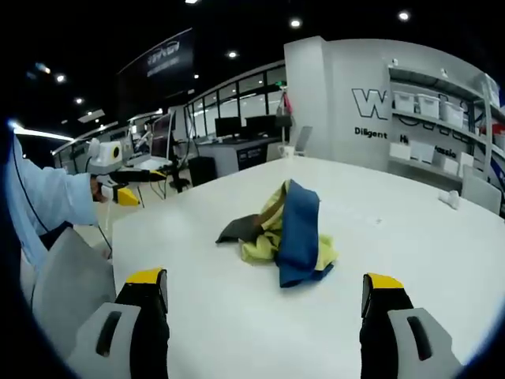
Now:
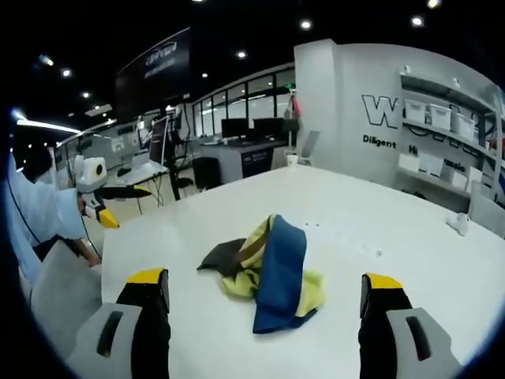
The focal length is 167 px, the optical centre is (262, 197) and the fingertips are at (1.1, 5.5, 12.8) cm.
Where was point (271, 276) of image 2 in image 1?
[290, 234]
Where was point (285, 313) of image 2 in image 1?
[306, 267]
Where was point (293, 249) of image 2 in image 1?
[308, 207]
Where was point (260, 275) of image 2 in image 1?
[280, 236]
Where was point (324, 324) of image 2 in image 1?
[341, 277]
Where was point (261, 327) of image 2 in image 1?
[287, 279]
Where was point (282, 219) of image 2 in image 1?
[296, 183]
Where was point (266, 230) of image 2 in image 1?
[282, 195]
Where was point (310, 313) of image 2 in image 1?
[327, 267]
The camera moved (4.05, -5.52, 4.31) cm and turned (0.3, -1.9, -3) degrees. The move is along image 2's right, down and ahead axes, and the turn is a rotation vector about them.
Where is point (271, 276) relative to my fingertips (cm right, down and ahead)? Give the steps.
In image 1: (290, 234)
Lens distortion: too large to triangulate
Depth by eye ≈ 21.9 cm
Right of the camera ≈ 1.2 cm
Down from the camera ≈ 11.2 cm
Offset = (right, down, depth) − fingertips = (1.2, 11.2, 21.9) − (1.1, 5.5, 12.8) = (0.1, 5.7, 9.1) cm
Between the fingers? no
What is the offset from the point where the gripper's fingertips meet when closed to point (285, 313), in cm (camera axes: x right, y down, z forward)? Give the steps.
In image 1: (306, 267)
Lens distortion: too large to triangulate
Depth by eye ≈ 20.8 cm
Right of the camera ≈ 3.4 cm
Down from the camera ≈ 17.5 cm
Offset = (right, down, depth) − fingertips = (3.4, 17.5, 20.8) − (1.1, 5.5, 12.8) = (2.3, 12.0, 8.0) cm
Between the fingers? no
